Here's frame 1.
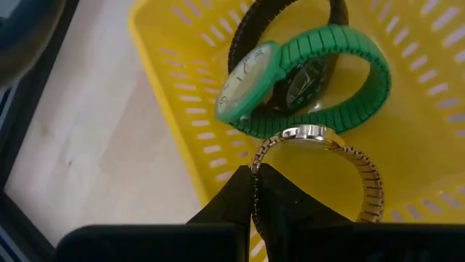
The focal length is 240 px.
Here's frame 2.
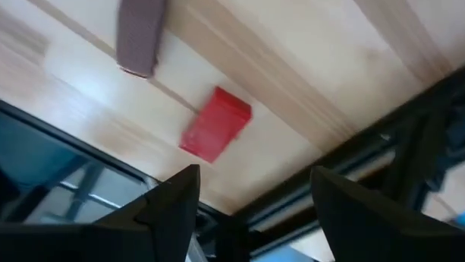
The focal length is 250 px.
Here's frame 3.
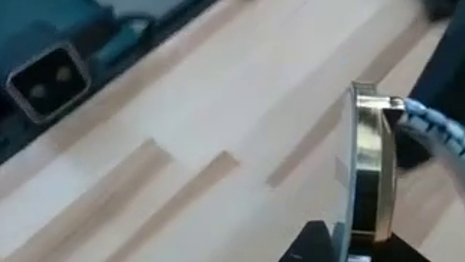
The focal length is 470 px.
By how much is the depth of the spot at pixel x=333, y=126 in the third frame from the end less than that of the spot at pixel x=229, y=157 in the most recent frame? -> 18.8 cm
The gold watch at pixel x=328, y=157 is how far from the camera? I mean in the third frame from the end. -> 12.9 cm
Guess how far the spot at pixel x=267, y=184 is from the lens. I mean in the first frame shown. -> 8.4 cm
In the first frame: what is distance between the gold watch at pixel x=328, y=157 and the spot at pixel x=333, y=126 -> 2.0 cm
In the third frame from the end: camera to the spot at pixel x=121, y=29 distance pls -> 18.3 cm
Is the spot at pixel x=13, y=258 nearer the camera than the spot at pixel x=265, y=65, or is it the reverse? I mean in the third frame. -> The spot at pixel x=13, y=258
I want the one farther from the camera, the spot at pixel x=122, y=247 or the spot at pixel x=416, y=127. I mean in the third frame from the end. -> The spot at pixel x=416, y=127
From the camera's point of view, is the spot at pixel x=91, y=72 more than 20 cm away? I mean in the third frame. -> Yes
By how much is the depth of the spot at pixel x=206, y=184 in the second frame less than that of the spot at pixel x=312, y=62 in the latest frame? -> 7.6 cm
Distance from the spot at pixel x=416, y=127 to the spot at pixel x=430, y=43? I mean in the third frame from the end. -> 4.2 cm
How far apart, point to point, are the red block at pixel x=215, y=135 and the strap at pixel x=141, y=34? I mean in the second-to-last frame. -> 9.1 cm
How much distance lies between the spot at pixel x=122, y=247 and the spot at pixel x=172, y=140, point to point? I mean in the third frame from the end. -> 13.2 cm
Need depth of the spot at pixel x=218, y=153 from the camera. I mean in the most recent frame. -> 30.8 cm
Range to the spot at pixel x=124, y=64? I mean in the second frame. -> 16.0 cm
